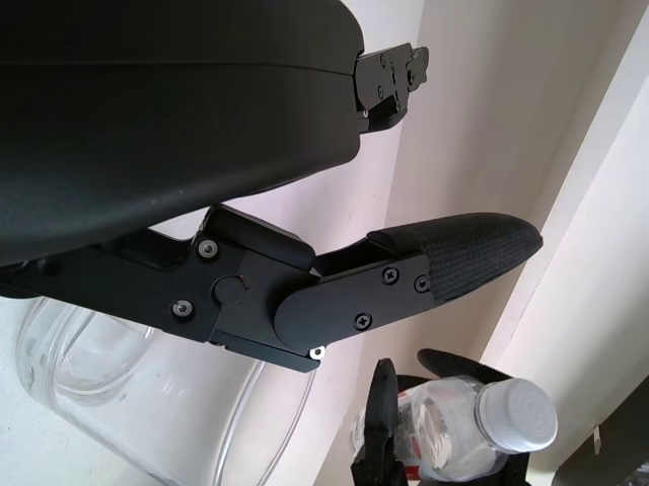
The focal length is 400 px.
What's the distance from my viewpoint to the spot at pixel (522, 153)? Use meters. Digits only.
0.517
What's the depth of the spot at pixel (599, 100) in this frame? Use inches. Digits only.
15.7
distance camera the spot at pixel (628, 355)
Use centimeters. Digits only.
59.2
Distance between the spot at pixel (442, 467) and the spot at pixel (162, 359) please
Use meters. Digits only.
0.165
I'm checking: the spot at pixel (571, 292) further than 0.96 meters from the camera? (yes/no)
No
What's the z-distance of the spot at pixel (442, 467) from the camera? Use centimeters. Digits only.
21.0
